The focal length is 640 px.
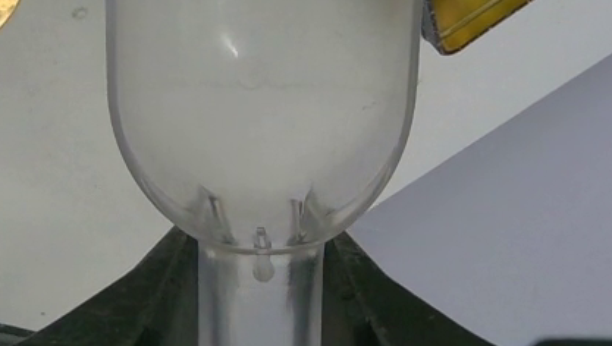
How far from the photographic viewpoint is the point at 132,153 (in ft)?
0.366

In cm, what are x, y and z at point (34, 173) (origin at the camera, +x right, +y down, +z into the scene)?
(-13.2, 0.0, 30.1)

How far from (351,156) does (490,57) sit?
391 millimetres

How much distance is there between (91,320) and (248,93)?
0.044m

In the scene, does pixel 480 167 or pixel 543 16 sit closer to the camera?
pixel 543 16

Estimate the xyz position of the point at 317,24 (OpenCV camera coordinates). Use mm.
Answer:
(2, -25, 104)

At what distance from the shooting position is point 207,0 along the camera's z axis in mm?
100

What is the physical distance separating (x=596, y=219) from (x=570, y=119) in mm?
102

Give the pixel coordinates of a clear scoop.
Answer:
[264, 9]

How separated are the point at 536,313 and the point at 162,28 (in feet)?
1.827

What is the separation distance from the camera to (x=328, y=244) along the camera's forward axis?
4.65 inches

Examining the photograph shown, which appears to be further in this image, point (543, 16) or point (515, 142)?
point (515, 142)

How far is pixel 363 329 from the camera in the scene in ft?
0.261

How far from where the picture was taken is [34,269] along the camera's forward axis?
377 millimetres

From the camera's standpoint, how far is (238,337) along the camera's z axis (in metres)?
0.119

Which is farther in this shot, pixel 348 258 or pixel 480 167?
pixel 480 167

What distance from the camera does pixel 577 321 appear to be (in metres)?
0.579

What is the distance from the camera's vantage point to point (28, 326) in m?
0.436
